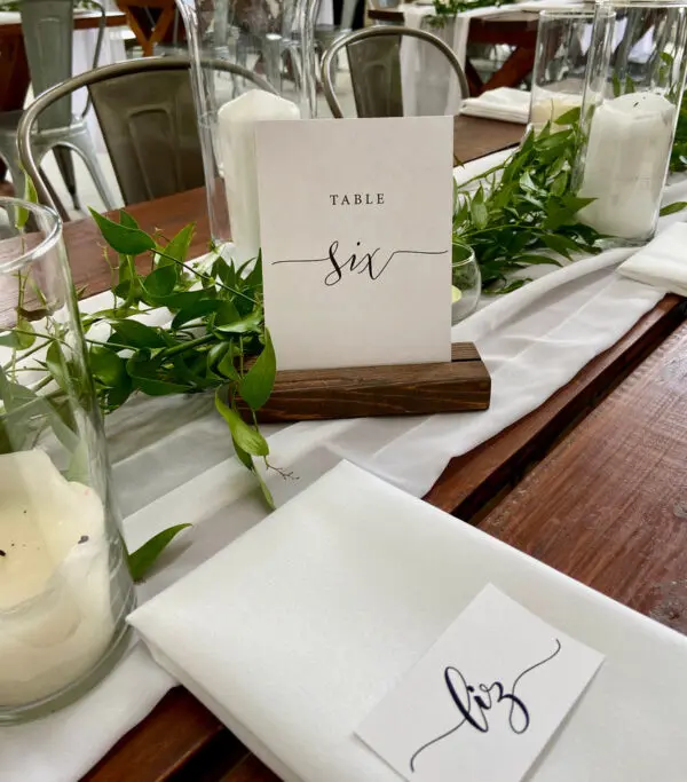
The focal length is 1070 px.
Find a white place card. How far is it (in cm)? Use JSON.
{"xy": [356, 241], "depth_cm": 77.3}
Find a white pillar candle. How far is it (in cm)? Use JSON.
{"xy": [245, 163], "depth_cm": 89.3}
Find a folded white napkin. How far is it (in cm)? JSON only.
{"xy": [499, 105], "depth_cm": 157.5}
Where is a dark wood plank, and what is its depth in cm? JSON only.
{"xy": [379, 391], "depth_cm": 79.4}
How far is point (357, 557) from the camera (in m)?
0.67
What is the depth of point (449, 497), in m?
0.75
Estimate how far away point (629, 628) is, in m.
0.63
